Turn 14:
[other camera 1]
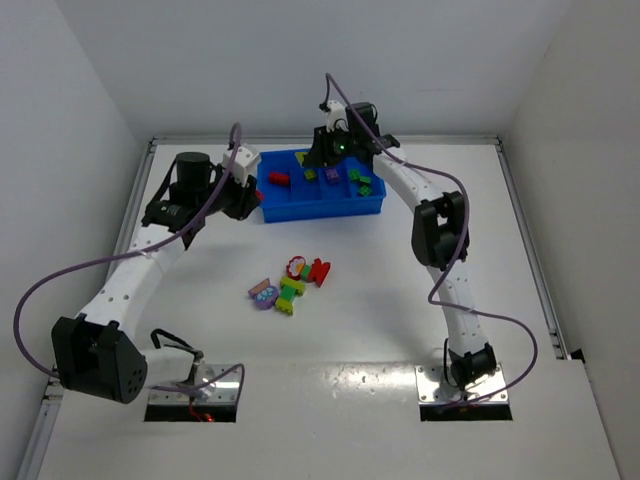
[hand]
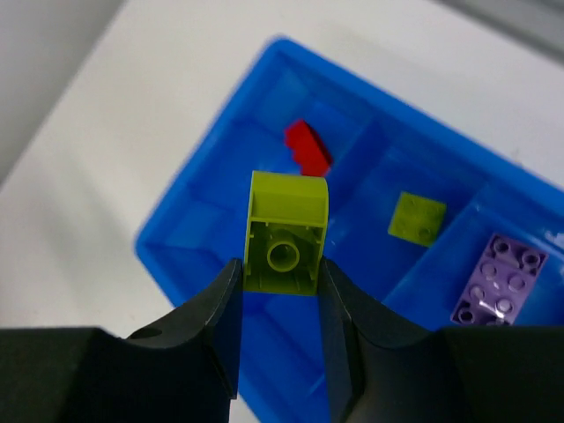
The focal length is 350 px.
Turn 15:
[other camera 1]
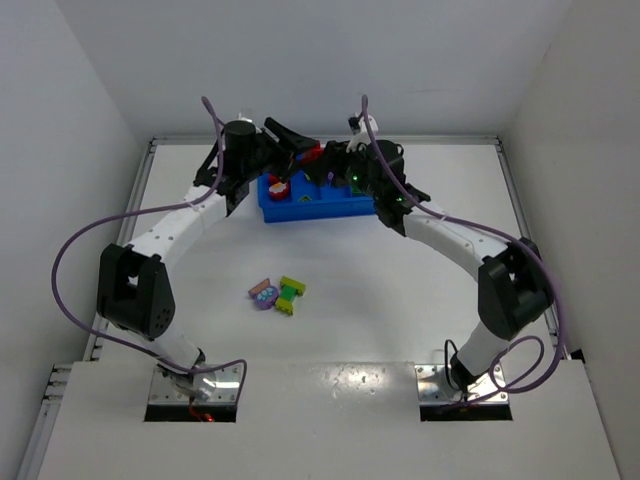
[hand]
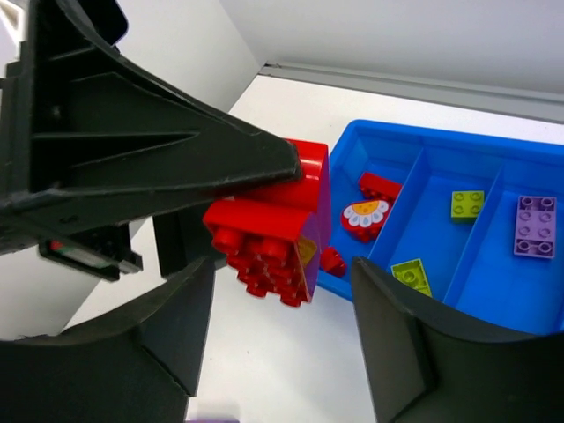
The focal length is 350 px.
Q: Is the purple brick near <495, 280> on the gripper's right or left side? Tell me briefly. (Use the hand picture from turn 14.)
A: Should be right.
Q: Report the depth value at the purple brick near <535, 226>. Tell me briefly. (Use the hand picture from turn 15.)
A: Close to 0.331 metres.
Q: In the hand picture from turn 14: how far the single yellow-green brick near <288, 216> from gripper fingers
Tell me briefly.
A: Close to 0.026 metres.
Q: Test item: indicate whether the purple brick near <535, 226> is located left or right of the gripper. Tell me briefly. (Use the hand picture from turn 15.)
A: Right.
